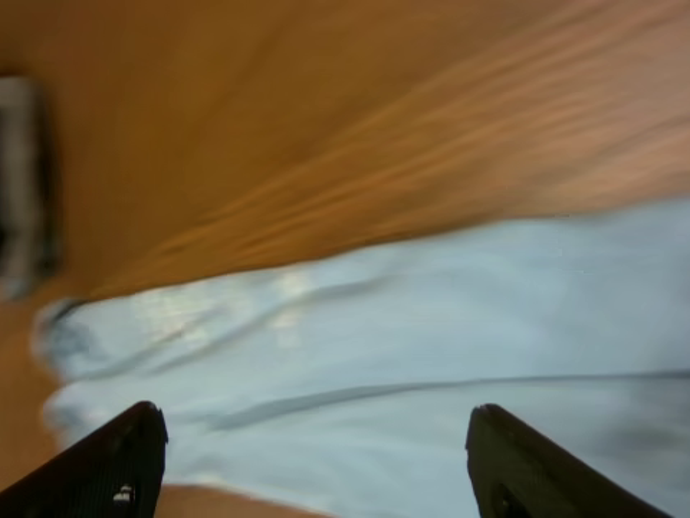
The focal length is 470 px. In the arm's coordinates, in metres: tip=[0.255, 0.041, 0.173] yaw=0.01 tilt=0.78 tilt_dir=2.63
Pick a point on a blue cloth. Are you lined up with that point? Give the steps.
Blue cloth: at (592, 321)
Spot straight below the gripper: (554, 310)
Gap right in the image: about 0.017 m
Gap up in the image: about -0.003 m
Image right, in the arm's axes = (cos(yaw), sin(yaw)) = (cos(0.01), sin(0.01)) = (1.000, 0.010)
Image up, in the arm's axes = (-sin(yaw), cos(yaw)) = (-0.010, 1.000)
Move = gap right * image right + gap up * image up = 0.017 * (1.000, 0.010) + (-0.003) * (-0.010, 1.000) = (0.017, -0.003) m
Goal = tip + move = (0.255, 0.041) + (0.017, -0.003) = (0.272, 0.038) m
Distance to move = sqrt(0.017^2 + (-0.003)^2) = 0.017 m
Lined up (within 0.02 m)? 0.017 < 0.02, so yes
